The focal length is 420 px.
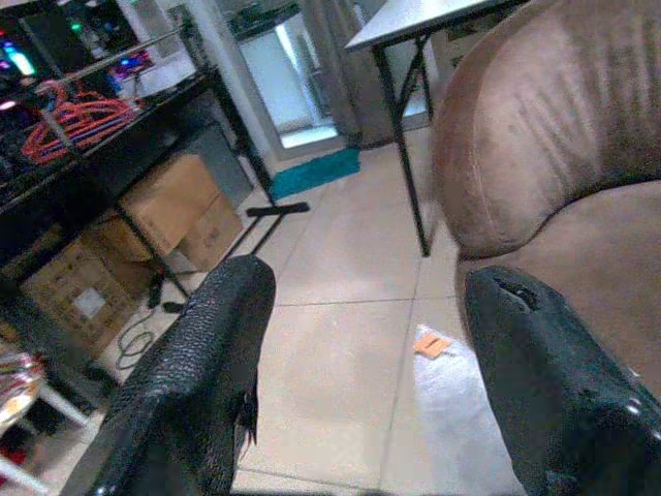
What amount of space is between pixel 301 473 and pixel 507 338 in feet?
3.32

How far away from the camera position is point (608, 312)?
0.58 m

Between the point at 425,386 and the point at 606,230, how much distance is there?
1.294ft

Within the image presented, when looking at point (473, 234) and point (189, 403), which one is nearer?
point (189, 403)

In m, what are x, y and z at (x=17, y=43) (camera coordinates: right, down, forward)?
(-0.947, -0.595, 1.236)

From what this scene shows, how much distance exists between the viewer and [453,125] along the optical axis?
0.70 meters

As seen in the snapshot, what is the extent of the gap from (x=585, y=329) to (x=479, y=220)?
0.67 metres

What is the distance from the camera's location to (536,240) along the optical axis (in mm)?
741

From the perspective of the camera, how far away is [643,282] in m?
0.59

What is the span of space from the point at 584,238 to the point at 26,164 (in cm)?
150.5

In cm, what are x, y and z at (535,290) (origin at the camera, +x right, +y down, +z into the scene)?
(3.8, 0.8, 8.0)

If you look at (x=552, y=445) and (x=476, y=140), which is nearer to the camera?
(x=552, y=445)

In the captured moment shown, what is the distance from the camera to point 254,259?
9.9cm

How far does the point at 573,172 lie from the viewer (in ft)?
2.50

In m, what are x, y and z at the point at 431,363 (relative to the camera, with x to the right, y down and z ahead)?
(0.144, 0.180, 0.650)

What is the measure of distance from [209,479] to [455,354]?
0.61 m

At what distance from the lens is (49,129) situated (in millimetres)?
1209

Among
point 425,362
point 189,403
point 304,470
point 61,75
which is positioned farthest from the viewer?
point 61,75

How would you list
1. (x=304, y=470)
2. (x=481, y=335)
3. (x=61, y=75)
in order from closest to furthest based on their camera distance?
1. (x=481, y=335)
2. (x=304, y=470)
3. (x=61, y=75)

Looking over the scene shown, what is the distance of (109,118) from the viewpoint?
1.24 meters

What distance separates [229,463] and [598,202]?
0.86 meters

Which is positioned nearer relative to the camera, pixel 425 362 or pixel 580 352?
pixel 580 352

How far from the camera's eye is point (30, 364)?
1.15 meters
